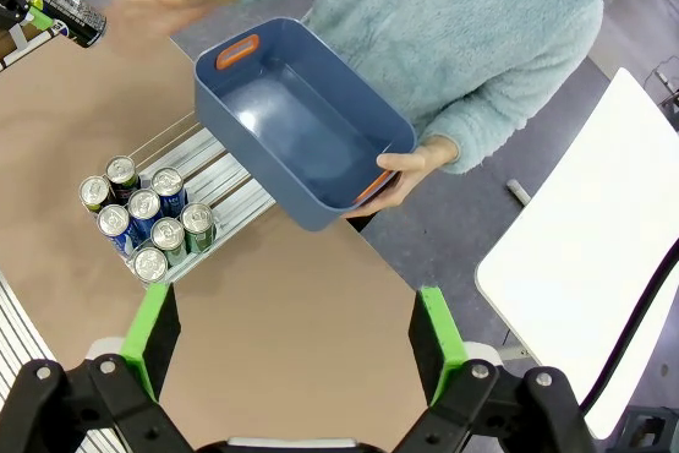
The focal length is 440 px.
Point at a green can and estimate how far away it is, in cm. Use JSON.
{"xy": [196, 217], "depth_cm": 67.0}
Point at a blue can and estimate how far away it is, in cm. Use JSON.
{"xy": [114, 223], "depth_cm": 64.4}
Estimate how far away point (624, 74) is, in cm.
124.8
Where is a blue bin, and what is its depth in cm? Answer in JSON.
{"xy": [305, 125], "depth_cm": 66.9}
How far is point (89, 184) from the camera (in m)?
0.682
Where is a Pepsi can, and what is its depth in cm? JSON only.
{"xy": [144, 202], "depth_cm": 66.6}
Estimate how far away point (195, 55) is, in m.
2.066
